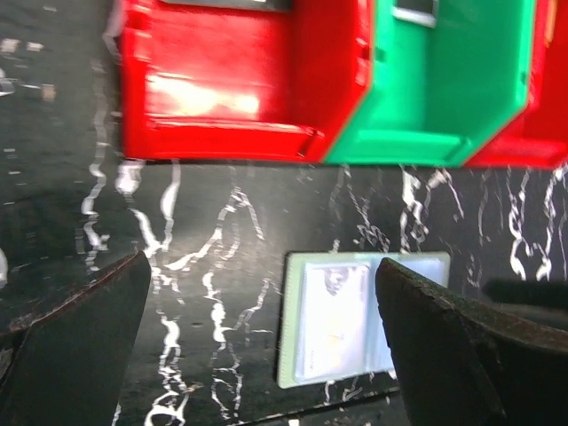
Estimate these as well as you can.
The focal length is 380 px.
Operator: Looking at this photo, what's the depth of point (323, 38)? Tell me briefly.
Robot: Looks like 8.8 inches.
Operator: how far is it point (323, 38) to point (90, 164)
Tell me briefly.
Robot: Straight line: 6.1 inches.
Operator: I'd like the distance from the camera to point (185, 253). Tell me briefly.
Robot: It's 9.9 inches away.
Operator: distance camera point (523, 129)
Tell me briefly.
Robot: I'd say 14.4 inches.
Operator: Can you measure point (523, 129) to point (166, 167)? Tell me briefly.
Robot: It's about 12.9 inches.
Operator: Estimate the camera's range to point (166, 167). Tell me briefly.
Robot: 9.5 inches, roughly.
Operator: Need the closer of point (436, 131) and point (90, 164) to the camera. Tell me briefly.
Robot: Point (90, 164).
